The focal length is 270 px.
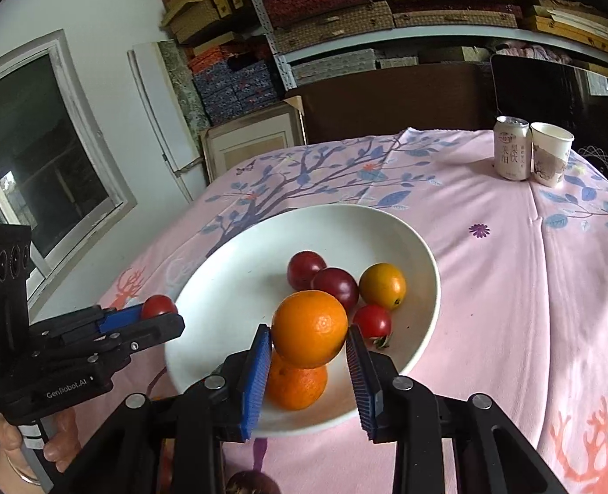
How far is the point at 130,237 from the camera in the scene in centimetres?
116.8

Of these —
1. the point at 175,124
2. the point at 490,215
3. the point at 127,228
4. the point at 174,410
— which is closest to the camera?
the point at 174,410

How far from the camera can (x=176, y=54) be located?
119.0 centimetres

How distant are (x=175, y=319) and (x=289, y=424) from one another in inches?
3.93

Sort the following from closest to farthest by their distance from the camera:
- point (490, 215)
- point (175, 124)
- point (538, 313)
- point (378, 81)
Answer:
point (538, 313), point (490, 215), point (378, 81), point (175, 124)

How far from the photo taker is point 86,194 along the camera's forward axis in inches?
40.36

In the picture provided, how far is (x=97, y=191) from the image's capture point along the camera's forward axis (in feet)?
3.510

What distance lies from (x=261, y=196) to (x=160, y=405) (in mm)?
457

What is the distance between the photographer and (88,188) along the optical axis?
1031mm

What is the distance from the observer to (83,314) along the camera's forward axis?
0.159 metres

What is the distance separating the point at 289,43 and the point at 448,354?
4.321 ft

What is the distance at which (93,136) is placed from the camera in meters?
0.971

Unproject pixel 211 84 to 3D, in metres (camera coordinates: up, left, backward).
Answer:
(0.978, 0.554, -1.333)

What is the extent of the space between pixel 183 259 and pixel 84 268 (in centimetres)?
97.4

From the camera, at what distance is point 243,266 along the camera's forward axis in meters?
0.317

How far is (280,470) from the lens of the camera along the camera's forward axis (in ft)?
0.448

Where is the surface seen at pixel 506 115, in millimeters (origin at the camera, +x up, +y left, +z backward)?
(518, -762, -718)

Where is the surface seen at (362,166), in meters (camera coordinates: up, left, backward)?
(0.148, -0.107, -0.474)

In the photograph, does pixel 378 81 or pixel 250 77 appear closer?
pixel 378 81

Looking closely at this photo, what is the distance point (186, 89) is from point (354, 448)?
177.5 centimetres

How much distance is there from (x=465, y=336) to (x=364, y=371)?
140 mm

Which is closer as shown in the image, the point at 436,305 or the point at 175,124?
the point at 436,305

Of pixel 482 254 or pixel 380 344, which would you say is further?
pixel 482 254
